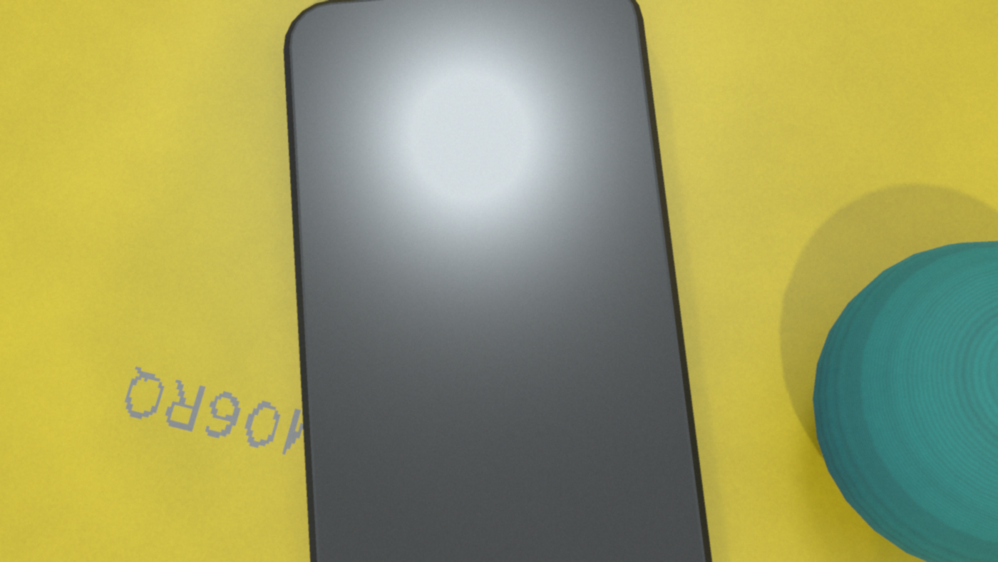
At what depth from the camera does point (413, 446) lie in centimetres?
24.7

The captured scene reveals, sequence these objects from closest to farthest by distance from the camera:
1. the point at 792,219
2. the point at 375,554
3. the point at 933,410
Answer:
the point at 933,410
the point at 375,554
the point at 792,219

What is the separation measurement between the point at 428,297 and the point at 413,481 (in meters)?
0.035

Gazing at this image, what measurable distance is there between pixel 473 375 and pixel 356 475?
0.029 m

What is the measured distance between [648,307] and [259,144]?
0.283ft

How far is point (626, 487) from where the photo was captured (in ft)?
0.802

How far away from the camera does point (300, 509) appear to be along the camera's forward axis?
0.252 metres

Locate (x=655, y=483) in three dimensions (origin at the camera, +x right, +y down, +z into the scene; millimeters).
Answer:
(29, 38, 245)

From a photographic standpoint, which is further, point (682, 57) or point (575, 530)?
point (682, 57)

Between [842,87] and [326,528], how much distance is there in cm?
13.7

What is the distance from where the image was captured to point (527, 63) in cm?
26.6

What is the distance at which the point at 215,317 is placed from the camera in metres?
0.262

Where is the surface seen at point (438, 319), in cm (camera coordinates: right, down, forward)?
(-1.2, 0.7, 25.3)

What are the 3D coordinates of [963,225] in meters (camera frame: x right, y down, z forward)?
(0.093, -0.011, 0.265)

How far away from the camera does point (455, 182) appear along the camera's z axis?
0.260 metres

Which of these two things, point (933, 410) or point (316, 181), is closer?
point (933, 410)

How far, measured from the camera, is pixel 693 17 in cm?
27.7

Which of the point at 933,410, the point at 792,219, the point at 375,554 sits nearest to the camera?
the point at 933,410

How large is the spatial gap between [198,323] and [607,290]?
8.1 centimetres

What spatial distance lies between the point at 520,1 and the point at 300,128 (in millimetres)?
52

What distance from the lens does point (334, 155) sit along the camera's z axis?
10.29 inches

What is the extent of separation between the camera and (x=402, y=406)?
249 millimetres
